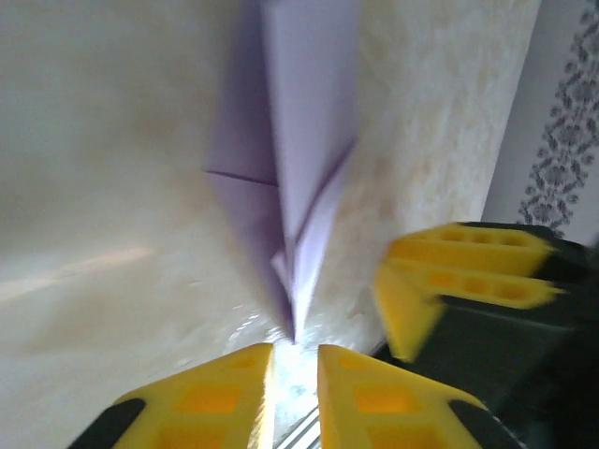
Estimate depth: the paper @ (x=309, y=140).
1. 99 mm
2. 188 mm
2. 188 mm

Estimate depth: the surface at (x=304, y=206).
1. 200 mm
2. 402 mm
1. 200 mm

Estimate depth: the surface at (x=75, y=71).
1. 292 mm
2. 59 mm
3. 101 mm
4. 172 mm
3. 101 mm

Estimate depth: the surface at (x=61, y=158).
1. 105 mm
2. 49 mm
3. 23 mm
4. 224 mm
1. 105 mm

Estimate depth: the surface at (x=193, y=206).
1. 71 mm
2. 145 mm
2. 145 mm

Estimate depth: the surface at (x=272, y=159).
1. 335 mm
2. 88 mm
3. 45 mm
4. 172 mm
4. 172 mm

